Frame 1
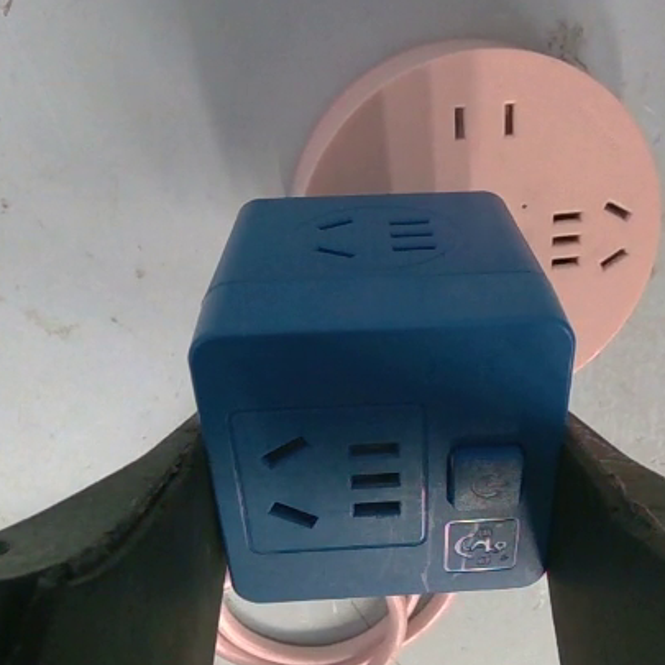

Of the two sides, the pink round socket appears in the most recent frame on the right.
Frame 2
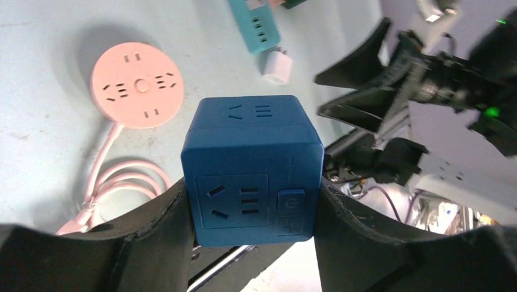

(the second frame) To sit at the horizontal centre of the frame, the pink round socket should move right.
